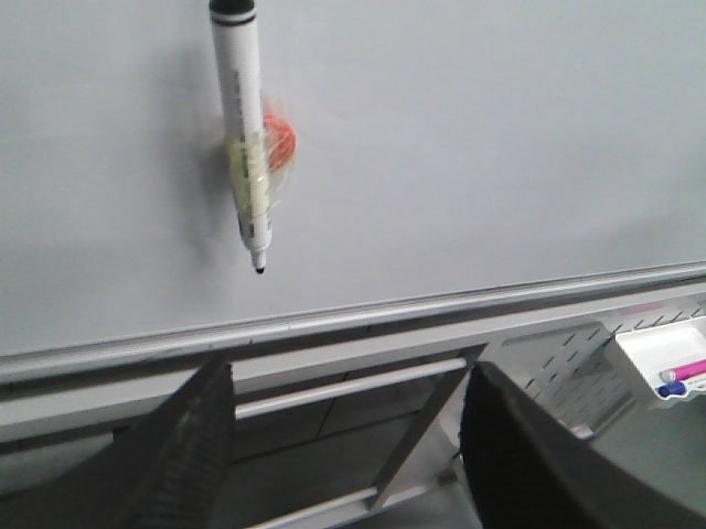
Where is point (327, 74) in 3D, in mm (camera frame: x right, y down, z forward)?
(-11, -71, 229)

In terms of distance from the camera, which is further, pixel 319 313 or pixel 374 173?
pixel 319 313

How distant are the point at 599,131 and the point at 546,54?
85 mm

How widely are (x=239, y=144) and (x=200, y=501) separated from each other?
146mm

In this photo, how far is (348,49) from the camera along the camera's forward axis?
0.736ft

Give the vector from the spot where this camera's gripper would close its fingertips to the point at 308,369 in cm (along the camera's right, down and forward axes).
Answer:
(-3.2, 5.7, 26.9)

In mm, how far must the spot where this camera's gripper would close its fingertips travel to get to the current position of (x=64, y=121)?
154

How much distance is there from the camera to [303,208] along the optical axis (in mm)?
278

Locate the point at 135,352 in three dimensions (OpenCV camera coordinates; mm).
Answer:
(-120, 60, 300)

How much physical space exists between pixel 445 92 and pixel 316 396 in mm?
267

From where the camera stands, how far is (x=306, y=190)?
26.9 cm

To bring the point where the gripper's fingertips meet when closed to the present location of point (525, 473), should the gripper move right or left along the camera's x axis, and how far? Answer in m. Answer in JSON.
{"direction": "right", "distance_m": 0.026}

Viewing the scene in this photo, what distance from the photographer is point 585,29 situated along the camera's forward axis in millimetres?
267

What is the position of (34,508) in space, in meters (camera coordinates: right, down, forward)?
(-0.036, 0.030, 0.062)

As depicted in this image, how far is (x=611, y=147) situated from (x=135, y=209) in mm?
283

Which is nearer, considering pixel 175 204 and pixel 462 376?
pixel 175 204

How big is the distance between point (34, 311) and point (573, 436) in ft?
0.82

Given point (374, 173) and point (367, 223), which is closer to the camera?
point (374, 173)

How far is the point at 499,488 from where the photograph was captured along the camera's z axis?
0.304ft

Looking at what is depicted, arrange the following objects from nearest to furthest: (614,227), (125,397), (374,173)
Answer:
1. (374,173)
2. (125,397)
3. (614,227)

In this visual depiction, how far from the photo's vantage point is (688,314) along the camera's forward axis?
2.308 ft

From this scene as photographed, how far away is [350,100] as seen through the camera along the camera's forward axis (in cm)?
24.3

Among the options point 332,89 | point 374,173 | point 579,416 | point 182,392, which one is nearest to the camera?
point 182,392

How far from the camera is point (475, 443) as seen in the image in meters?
0.10

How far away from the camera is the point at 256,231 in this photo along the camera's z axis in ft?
0.80

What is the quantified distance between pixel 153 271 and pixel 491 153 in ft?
0.62

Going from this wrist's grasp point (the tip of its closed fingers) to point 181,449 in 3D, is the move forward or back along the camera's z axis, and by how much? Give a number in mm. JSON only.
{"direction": "back", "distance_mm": 38}
